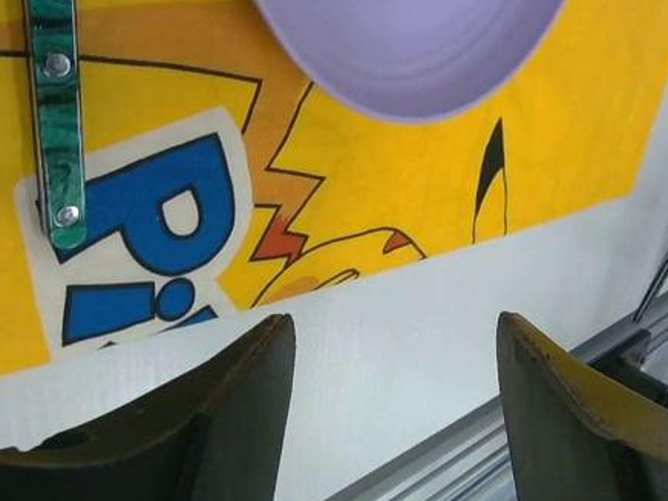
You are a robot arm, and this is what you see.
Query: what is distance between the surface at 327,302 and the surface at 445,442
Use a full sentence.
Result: The surface at 327,302 and the surface at 445,442 are 21.4 cm apart.
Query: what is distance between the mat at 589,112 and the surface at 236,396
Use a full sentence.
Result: The mat at 589,112 and the surface at 236,396 are 36.4 cm apart.
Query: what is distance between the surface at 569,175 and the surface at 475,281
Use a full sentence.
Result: The surface at 569,175 and the surface at 475,281 are 10.6 cm apart.
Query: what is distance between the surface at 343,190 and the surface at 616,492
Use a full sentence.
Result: The surface at 343,190 and the surface at 616,492 are 21.7 cm apart.
